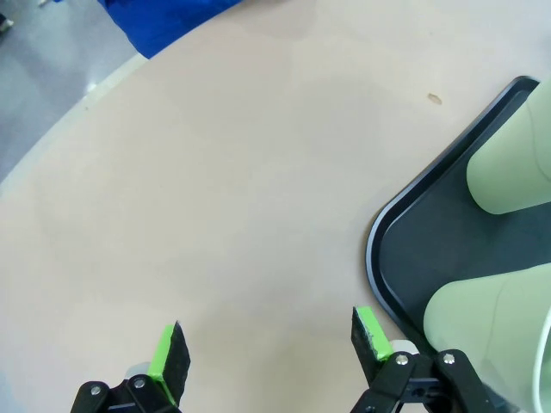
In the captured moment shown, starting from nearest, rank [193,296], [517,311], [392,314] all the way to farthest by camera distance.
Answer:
[517,311]
[392,314]
[193,296]

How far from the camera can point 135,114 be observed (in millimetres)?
291

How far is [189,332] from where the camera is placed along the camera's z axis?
251 millimetres

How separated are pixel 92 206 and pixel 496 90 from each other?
44.8 centimetres

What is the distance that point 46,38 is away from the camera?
151.6 centimetres

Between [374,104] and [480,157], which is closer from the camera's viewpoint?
[480,157]

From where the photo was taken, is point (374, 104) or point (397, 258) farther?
point (374, 104)

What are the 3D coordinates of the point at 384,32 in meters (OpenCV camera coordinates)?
(0.121, -0.192, 0.286)

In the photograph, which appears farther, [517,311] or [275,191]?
[275,191]

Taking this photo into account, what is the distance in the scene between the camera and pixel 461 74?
272 millimetres

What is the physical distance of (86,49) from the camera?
143.6 centimetres

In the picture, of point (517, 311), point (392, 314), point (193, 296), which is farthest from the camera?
point (193, 296)

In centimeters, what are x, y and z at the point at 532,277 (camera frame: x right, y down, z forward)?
(13.0, 3.4, 11.5)

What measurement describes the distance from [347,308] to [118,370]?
22.3 cm

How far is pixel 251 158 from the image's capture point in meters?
0.272

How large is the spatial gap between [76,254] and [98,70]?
1.563m

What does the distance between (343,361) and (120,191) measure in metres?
0.256

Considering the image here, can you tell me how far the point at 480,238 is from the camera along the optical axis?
0.241 meters

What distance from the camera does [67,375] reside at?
0.817ft

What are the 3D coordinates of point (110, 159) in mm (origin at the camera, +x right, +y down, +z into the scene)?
(-164, -51, 284)

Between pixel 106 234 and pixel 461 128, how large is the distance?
36.1 cm

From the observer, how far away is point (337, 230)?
25.6 centimetres

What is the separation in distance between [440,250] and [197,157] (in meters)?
0.232
